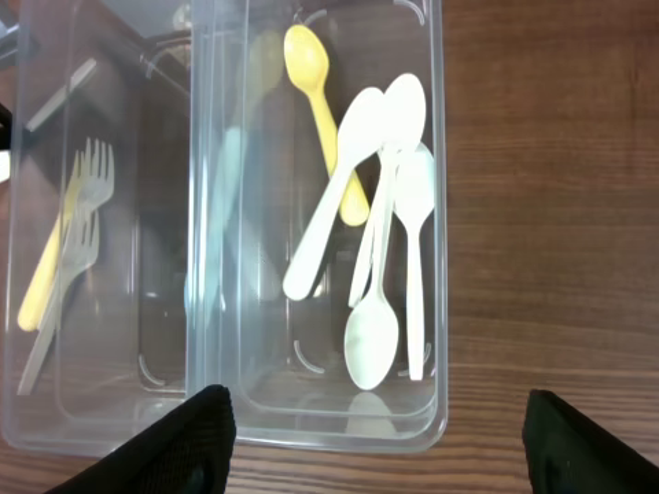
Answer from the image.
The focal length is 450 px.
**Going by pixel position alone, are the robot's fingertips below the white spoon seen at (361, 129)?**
yes

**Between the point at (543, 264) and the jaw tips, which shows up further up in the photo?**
the point at (543, 264)

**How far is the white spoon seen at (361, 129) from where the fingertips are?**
9.6 in

